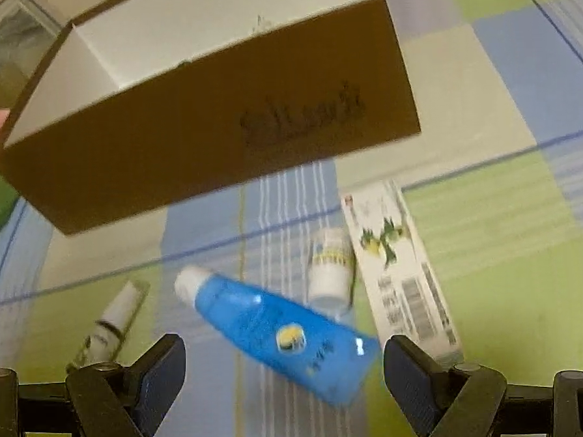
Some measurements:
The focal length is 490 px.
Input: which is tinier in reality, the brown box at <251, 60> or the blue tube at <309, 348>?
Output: The blue tube
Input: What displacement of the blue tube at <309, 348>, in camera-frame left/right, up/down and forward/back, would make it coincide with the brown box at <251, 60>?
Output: Left 3.5 cm, up 17.5 cm, forward 2.3 cm
